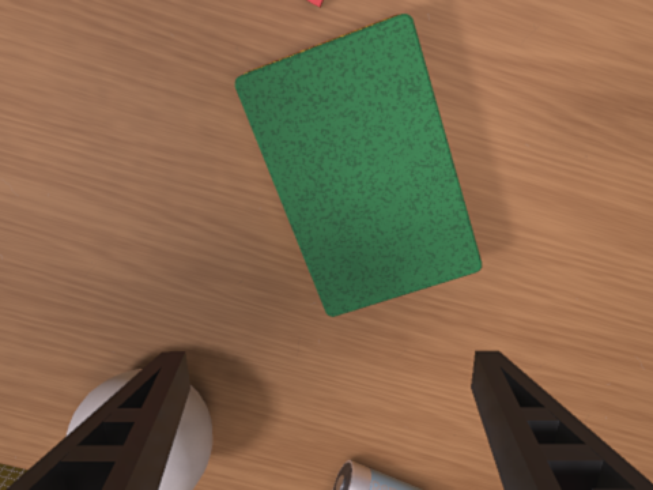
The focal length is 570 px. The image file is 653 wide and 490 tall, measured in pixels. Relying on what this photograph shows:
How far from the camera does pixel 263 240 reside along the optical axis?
269 mm

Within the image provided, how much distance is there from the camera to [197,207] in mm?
264

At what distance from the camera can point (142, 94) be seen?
0.25 meters

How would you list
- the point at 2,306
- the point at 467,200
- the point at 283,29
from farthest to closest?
1. the point at 2,306
2. the point at 467,200
3. the point at 283,29

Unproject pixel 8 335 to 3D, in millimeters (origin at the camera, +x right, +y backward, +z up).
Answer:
(-162, -290, -46)

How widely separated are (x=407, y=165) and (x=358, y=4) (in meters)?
0.07

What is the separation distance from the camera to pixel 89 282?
278mm

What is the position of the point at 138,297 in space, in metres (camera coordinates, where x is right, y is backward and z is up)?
(-0.093, -0.281, -0.026)

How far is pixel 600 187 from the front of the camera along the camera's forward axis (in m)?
0.26

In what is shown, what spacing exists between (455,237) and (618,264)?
92 millimetres

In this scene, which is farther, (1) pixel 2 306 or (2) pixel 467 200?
(1) pixel 2 306

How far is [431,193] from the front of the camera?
0.23m

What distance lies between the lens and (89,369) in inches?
11.68

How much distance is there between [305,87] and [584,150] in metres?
0.13

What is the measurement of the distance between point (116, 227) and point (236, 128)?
0.07m

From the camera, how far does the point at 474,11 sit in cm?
23.2
